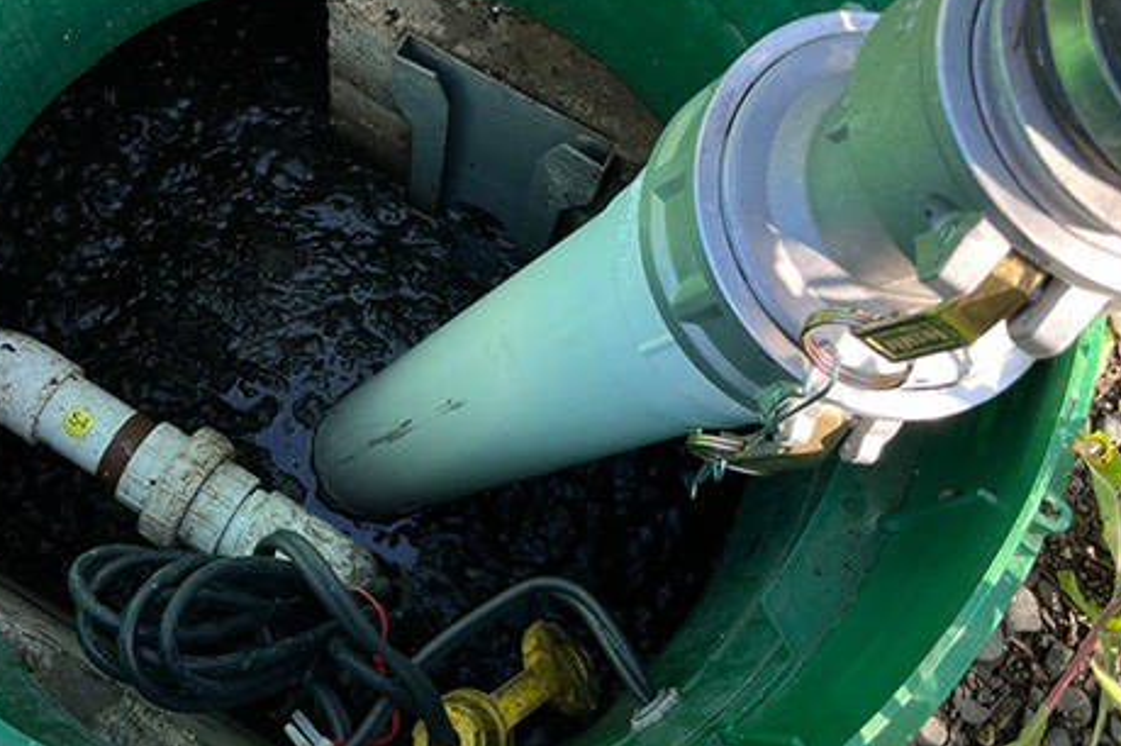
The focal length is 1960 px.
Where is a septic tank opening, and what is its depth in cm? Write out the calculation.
Location: (259, 344)
Endpoints: (32, 125), (610, 696)
Apparent span = √((610 − 32)² + (696 − 125)²) = 812 px
True span ≈ 55.0 cm
Distance = focal length × true span / apparent span = 1960 × 55.0 / 812 = 132.8 cm
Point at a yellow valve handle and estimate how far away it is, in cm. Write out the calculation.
Location: (956, 315)
Endpoints: (876, 352), (1044, 274)
Apparent span = √((1044 − 876)² + (352 − 274)²) = 185 px
True span ≈ 6.8 cm
Distance = focal length × true span / apparent span = 1960 × 6.8 / 185 = 72.0 cm
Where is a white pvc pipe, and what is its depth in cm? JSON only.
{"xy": [115, 452], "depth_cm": 115.9}
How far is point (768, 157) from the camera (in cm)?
78.8
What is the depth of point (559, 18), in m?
1.257
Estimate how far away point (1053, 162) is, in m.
0.659
